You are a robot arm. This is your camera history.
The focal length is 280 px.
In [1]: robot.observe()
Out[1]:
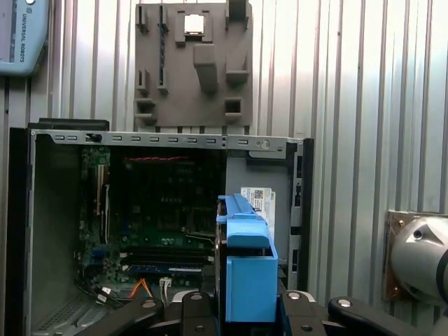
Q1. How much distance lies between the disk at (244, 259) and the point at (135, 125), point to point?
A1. Approx. 43.8cm.

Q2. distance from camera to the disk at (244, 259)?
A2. Approx. 11.3cm.

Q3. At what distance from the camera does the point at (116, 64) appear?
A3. Approx. 49.9cm.

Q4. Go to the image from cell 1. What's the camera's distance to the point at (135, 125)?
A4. Approx. 50.0cm.

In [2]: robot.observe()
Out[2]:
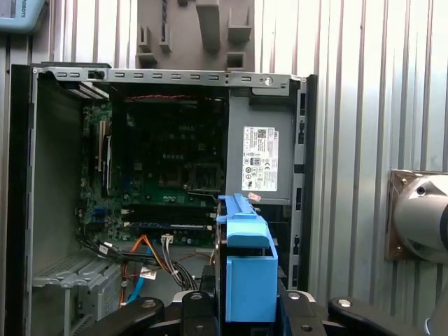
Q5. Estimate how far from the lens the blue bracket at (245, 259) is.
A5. Approx. 11.3cm.

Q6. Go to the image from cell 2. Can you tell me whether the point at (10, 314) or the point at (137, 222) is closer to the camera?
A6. The point at (10, 314).

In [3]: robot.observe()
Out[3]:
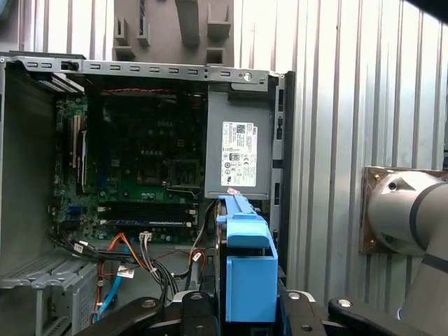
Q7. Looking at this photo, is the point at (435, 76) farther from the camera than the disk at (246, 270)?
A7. Yes.

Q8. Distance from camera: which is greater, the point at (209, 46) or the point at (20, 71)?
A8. The point at (209, 46).

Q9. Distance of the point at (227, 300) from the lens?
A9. Approx. 10.7cm.

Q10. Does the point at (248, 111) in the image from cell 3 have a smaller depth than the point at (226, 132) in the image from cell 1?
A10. Yes.

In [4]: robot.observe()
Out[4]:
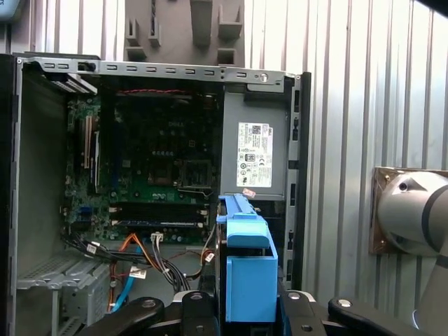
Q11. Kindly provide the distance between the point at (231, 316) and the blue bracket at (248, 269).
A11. Approx. 1.9cm.

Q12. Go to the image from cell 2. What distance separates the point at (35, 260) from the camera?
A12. Approx. 37.8cm.

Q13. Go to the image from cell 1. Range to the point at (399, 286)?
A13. Approx. 48.7cm.

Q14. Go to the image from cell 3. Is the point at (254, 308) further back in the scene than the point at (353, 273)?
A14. No.

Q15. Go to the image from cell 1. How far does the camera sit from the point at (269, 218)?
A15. Approx. 33.9cm.

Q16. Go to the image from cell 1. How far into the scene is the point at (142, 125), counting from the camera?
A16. Approx. 49.6cm.

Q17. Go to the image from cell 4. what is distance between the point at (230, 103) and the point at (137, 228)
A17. Approx. 26.2cm.

